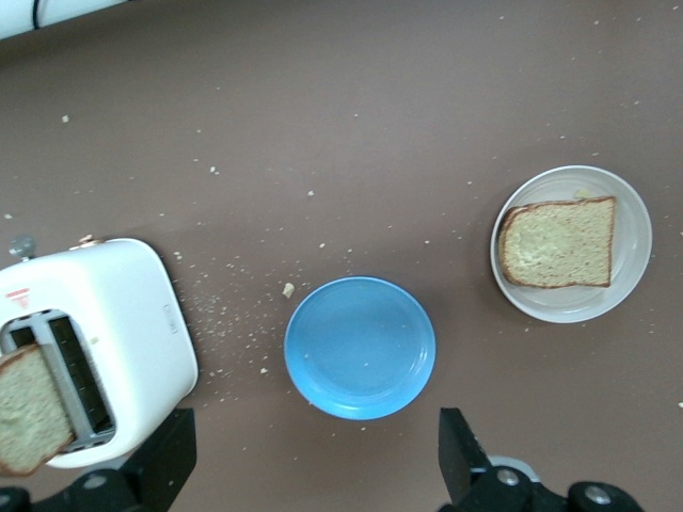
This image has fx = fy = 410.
What move in the plane perpendicular to the gripper's axis makes the tool tip face the slice located at [553, 242] head-on (centimetres)? Number only. Use signs: + is right and down.

[27, -5]

What distance along the pointing axis separates the jaws from the blue plate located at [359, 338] (centimetres)? Number only.

39

Side of the toaster with respect to the end effector: left or right?

left

Which way must you shift to be aligned with the blue plate: left or right?

right

Tell me the along-axis distance from the gripper's tips to the toaster. [centimetres] Number only.

24

how much further forward from the gripper tips to the slice located at [553, 242]
[centimetres] Number only.

35

